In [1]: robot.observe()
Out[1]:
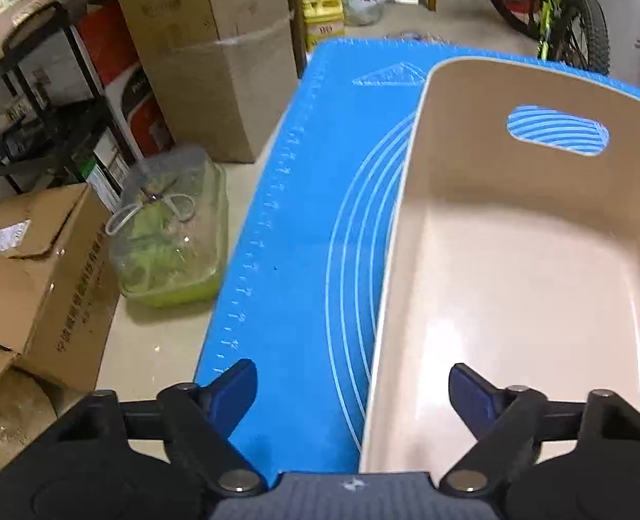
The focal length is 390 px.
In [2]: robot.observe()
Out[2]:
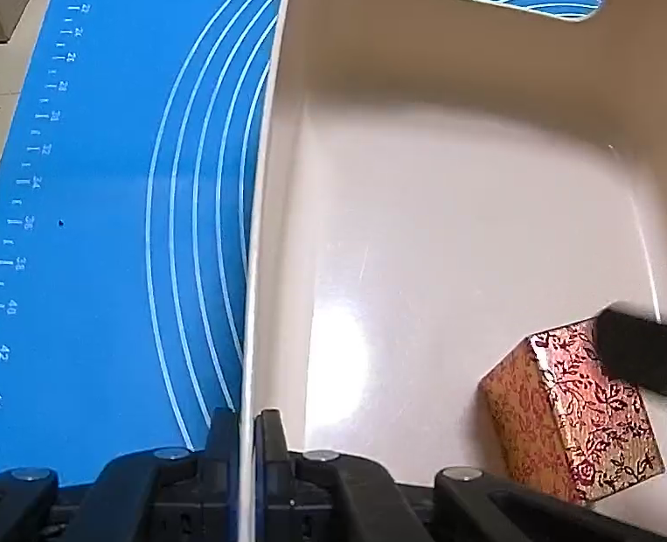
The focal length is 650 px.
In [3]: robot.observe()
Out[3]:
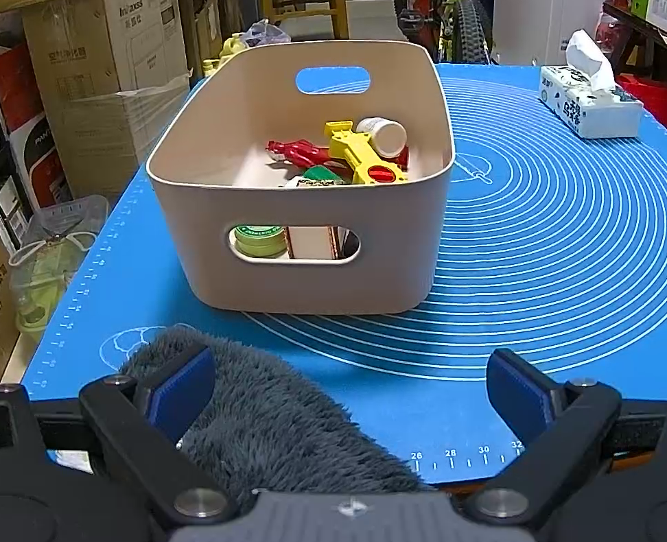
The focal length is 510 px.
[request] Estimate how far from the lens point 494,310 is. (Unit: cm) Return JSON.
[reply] {"value_cm": 36.5}
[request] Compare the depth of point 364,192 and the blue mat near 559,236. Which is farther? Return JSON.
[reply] {"value": "blue mat near 559,236"}
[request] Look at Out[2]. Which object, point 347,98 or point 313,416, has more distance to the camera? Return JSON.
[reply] {"value": "point 347,98"}
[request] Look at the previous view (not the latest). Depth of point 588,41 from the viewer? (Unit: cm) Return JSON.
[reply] {"value_cm": 28.6}
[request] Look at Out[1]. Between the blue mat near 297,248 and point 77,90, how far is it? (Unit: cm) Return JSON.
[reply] {"value_cm": 84.2}
